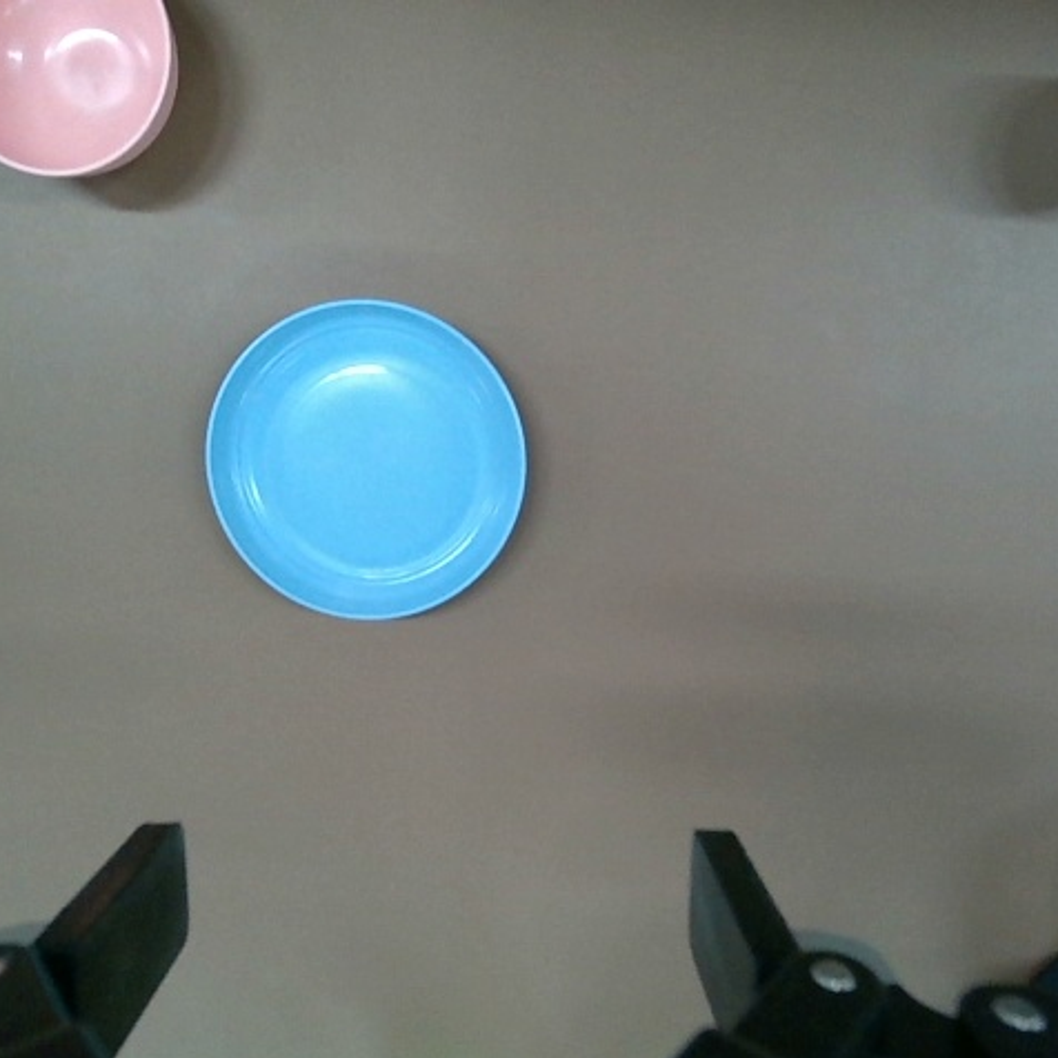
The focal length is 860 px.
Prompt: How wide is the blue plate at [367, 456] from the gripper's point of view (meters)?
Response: 0.199 meters.

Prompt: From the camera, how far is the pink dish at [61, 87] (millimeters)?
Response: 507 millimeters.

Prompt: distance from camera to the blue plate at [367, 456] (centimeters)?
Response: 55.1 centimeters.

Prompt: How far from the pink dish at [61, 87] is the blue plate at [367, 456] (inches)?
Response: 11.1 inches.

